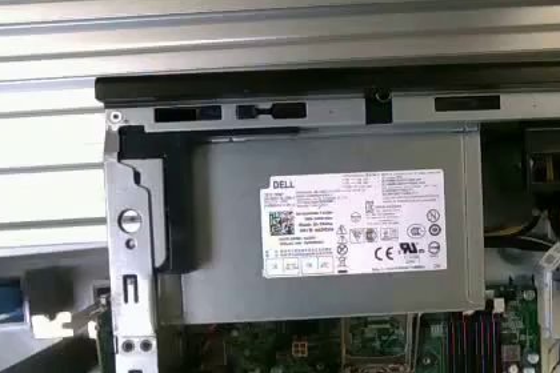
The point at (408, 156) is fifteen centimetres above the table.
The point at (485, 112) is sixteen centimetres above the table.
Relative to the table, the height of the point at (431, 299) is fifteen centimetres.
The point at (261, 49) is zero centimetres above the table.
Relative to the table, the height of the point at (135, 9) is zero centimetres.
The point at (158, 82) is sixteen centimetres above the table.
